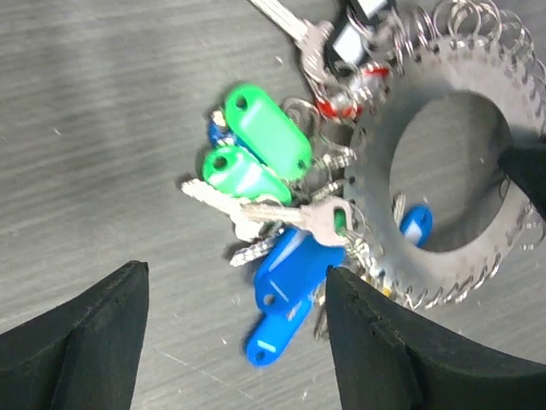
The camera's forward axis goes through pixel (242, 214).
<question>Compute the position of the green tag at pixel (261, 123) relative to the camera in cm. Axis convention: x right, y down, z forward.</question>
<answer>(0.7, -3.7, 19.3)</answer>
